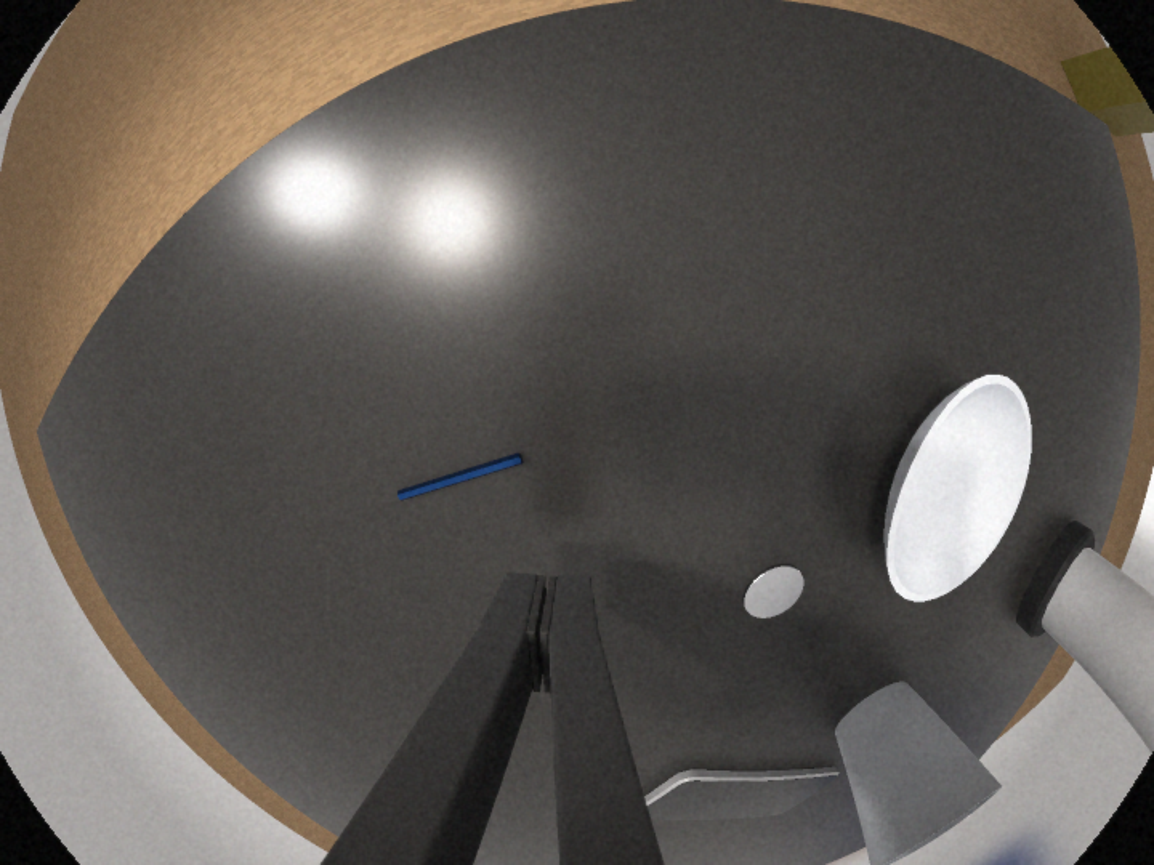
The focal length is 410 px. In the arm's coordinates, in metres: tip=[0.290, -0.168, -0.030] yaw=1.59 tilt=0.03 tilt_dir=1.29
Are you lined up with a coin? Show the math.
Coin: at (773, 590)
Going straight down, the gripper lands at: (556, 542)
Offset right in the image ≈ 0.076 m
Offset up in the image ≈ -0.021 m
Image right, in the arm's axes = (cos(yaw), sin(yaw)) = (cos(1.59), sin(1.59)) = (-0.019, 1.000)
Image up, in the arm's axes = (-sin(yaw), cos(yaw)) = (-1.000, -0.019)
Move = offset right × image right + offset up × image up = 0.076 × (-0.019, 1.000) + (-0.021) × (-1.000, -0.019) = (0.020, 0.076) m
New position = tip + move = (0.290, -0.168) + (0.020, 0.076) = (0.310, -0.092) m
Length of the move = √(0.020² + 0.076²) = 0.079 m
Lined up (within 0.02 m)? 0.079 ≥ 0.02, so no
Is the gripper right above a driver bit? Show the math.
Driver bit: at (460, 476)
Going straight down, the gripper lands at: (556, 542)
Offset right in the image ≈ -0.027 m
Offset up in the image ≈ 0.024 m
Image right, in the arm's axes = (cos(yaw), sin(yaw)) = (cos(1.59), sin(1.59)) = (-0.019, 1.000)
Image up, in the arm's axes = (-sin(yaw), cos(yaw)) = (-1.000, -0.019)
Move = offset right × image right + offset up × image up = -0.027 × (-0.019, 1.000) + 0.024 × (-1.000, -0.019) = (-0.023, -0.027) m
New position = tip + move = (0.290, -0.168) + (-0.023, -0.027) = (0.267, -0.195) m
Length of the move = √((-0.023)² + (-0.027)²) = 0.035 m
Lined up (within 0.02 m)? 0.035 ≥ 0.02, so no
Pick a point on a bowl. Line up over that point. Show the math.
Bowl: at (957, 487)
Going straight down, the gripper lands at: (556, 542)
Offset right in the image ≈ 0.158 m
Offset up in the image ≈ 0.014 m
Image right, in the arm's axes = (cos(yaw), sin(yaw)) = (cos(1.59), sin(1.59)) = (-0.019, 1.000)
Image up, in the arm's axes = (-sin(yaw), cos(yaw)) = (-1.000, -0.019)
Move = offset right × image right + offset up × image up = 0.158 × (-0.019, 1.000) + 0.014 × (-1.000, -0.019) = (-0.017, 0.158) m
New position = tip + move = (0.290, -0.168) + (-0.017, 0.158) = (0.273, -0.010) m
Length of the move = √((-0.017)² + 0.158²) = 0.159 m
Lined up before the move (within 0.02 m)? 0.159 ≥ 0.02, so no
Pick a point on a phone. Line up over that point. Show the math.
Phone: at (734, 793)
Going straight down, the gripper lands at: (556, 542)
Offset right in the image ≈ 0.103 m
Offset up in the image ≈ -0.194 m
Image right, in the arm's axes = (cos(yaw), sin(yaw)) = (cos(1.59), sin(1.59)) = (-0.019, 1.000)
Image up, in the arm's axes = (-sin(yaw), cos(yaw)) = (-1.000, -0.019)
Move = offset right × image right + offset up × image up = 0.103 × (-0.019, 1.000) + (-0.194) × (-1.000, -0.019) = (0.192, 0.107) m
New position = tip + move = (0.290, -0.168) + (0.192, 0.107) = (0.482, -0.061) m
Length of the move = √(0.192² + 0.107²) = 0.220 m
Lined up before the move (within 0.02 m)? 0.220 ≥ 0.02, so no
